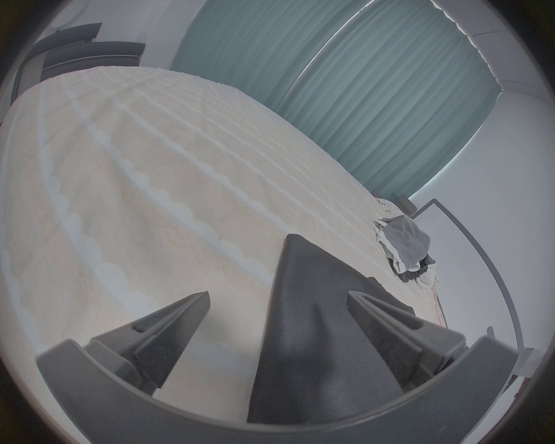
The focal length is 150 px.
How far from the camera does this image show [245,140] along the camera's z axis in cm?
30.6

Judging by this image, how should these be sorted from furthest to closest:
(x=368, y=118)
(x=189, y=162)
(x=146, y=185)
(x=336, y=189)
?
1. (x=368, y=118)
2. (x=336, y=189)
3. (x=189, y=162)
4. (x=146, y=185)

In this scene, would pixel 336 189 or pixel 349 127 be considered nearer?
pixel 336 189

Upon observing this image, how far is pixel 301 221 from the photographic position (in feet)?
0.747

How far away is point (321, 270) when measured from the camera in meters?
0.156

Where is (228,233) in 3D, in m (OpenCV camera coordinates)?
(-0.047, 0.011, 0.141)

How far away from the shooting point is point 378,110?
102.5 centimetres

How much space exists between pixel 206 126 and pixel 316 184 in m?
0.292

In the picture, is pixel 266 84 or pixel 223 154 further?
pixel 266 84

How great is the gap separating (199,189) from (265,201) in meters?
0.089

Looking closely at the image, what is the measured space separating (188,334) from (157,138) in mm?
231

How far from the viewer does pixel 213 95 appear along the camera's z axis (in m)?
0.447

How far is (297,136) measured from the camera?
2.561 ft

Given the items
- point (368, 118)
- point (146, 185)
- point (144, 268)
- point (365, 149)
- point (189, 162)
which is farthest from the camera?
point (365, 149)

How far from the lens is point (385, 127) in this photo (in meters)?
1.091

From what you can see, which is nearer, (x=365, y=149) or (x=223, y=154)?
(x=223, y=154)

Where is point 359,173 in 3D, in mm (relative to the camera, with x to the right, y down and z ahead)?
(884, -522, 1437)

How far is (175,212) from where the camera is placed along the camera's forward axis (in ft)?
0.391

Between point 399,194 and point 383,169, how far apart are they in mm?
399

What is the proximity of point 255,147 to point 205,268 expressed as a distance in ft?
0.927

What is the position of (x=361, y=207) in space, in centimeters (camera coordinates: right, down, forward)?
(34.4, -5.9, 55.9)

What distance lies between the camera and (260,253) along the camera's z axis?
14.8cm

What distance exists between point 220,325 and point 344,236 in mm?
267
